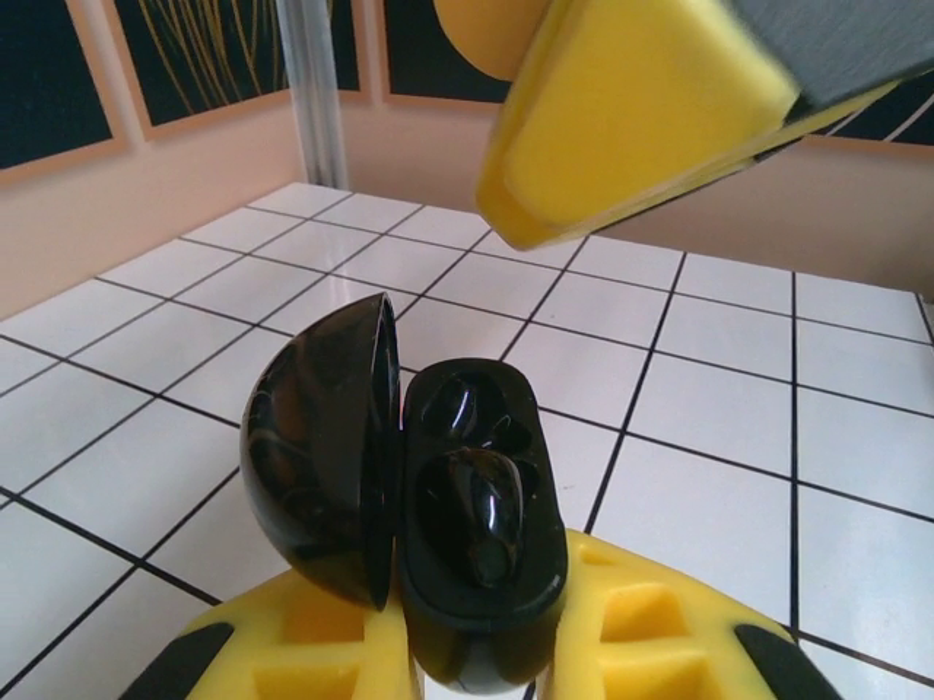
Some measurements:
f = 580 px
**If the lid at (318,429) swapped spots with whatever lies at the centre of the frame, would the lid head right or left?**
right

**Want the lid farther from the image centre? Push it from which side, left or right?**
right

